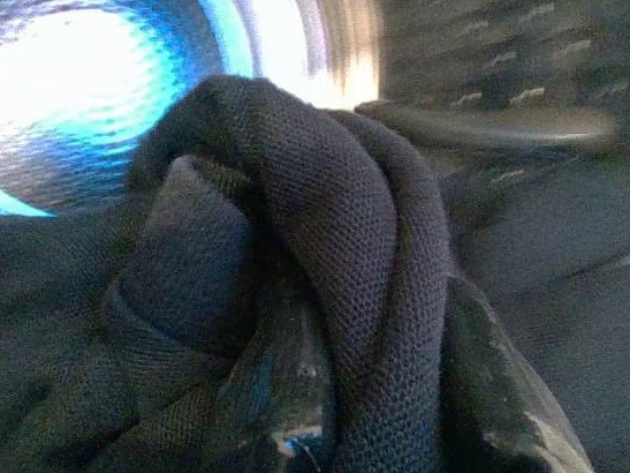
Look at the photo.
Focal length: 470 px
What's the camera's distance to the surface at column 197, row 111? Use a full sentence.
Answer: The range from the camera to the surface at column 197, row 111 is 3.5 inches.
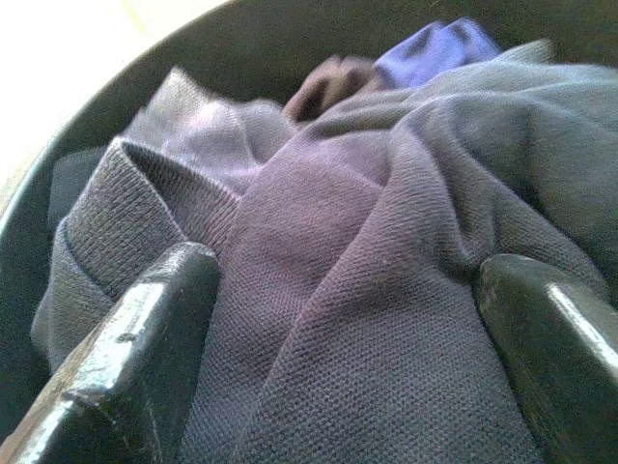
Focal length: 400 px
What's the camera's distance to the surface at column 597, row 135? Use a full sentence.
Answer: The range from the camera to the surface at column 597, row 135 is 3.9 inches.
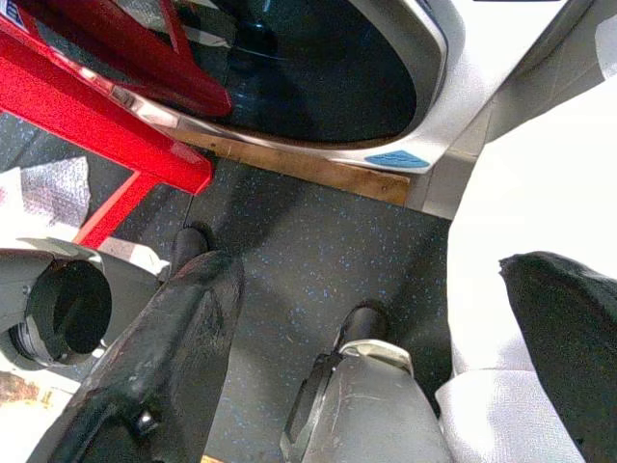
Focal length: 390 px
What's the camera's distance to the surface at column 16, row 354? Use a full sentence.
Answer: The range from the camera to the surface at column 16, row 354 is 11.3 inches.
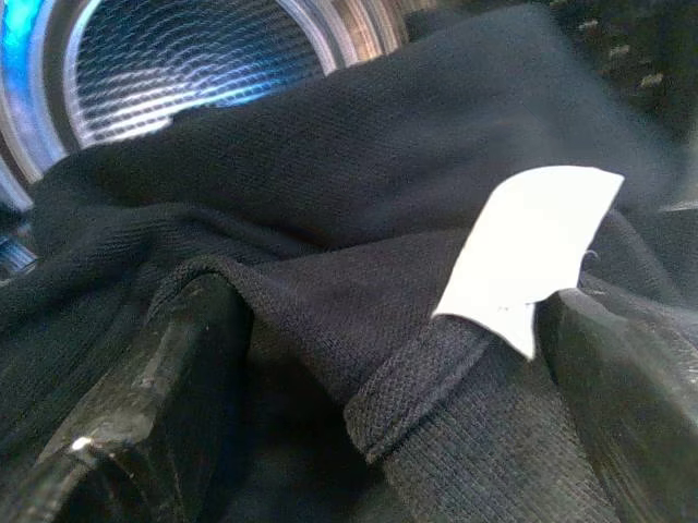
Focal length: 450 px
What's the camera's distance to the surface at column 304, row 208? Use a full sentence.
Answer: The range from the camera to the surface at column 304, row 208 is 4.0 inches.
